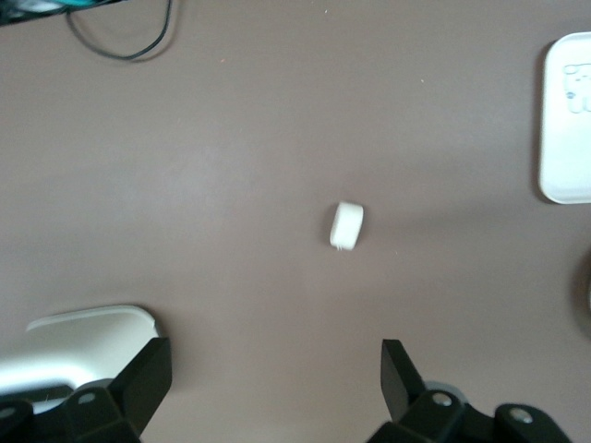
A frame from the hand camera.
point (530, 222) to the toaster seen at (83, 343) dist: 62.2 cm
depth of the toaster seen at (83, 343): 44.1 cm
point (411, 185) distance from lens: 50.9 cm
